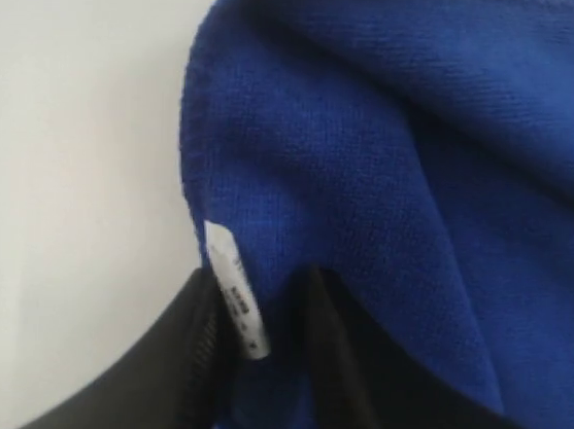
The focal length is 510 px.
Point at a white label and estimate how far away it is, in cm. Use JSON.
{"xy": [222, 248], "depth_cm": 10.4}
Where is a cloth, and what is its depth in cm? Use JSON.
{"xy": [384, 114], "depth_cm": 11.9}
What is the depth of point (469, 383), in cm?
11.5
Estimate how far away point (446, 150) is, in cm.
12.7
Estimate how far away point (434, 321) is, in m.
0.114
